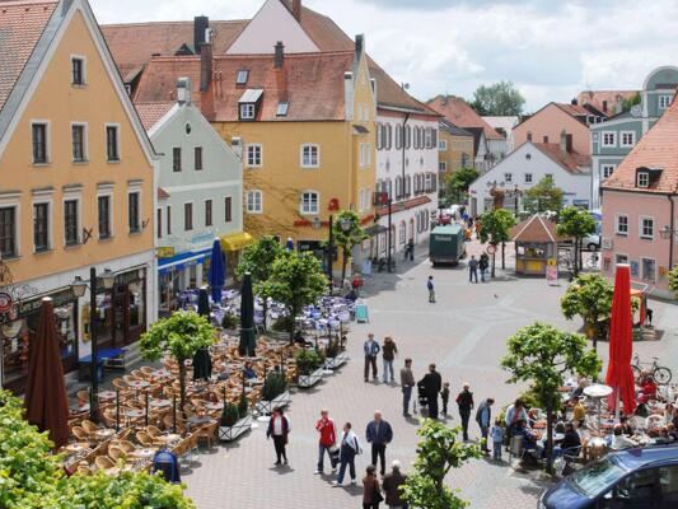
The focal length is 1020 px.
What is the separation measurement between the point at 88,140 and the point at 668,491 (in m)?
21.0

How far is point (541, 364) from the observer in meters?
21.9

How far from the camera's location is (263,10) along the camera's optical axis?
212ft

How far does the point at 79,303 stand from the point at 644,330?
70.2 feet

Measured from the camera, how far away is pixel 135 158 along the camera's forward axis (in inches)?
1382

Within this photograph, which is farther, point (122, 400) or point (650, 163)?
point (650, 163)

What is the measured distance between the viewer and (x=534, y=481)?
72.9 ft

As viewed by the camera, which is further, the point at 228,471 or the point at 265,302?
the point at 265,302

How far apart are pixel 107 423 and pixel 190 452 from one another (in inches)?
96.2

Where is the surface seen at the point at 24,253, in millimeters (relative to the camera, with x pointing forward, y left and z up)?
(28596, 8731, 18)

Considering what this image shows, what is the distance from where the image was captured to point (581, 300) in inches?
1267

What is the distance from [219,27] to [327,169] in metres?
23.1

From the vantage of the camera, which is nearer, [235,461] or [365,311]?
[235,461]

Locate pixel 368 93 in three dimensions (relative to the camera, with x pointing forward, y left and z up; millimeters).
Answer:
(59326, -1696, 9323)

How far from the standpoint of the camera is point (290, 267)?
34.0 m

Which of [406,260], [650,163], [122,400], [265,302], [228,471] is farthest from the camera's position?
[406,260]

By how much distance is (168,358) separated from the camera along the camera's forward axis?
106 feet

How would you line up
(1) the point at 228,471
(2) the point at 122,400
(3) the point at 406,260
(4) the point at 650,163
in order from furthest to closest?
(3) the point at 406,260, (4) the point at 650,163, (2) the point at 122,400, (1) the point at 228,471

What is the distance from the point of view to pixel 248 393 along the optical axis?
27772mm

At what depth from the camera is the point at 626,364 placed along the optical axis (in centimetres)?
2442

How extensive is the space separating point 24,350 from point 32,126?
20.7 ft

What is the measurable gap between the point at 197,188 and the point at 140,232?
10915 mm

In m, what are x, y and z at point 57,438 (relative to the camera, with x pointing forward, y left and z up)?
(21.62, 5.91, -3.86)
